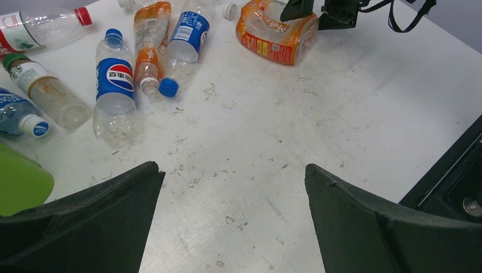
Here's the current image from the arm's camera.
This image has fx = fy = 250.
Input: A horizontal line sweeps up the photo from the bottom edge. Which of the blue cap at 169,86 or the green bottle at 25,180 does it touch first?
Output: the green bottle
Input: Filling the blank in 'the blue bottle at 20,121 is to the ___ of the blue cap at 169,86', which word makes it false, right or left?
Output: right
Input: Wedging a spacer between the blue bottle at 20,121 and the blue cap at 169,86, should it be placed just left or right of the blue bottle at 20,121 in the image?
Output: right
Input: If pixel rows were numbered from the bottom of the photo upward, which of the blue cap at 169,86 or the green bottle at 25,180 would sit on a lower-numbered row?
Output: the green bottle
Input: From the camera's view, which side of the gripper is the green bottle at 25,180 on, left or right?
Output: left
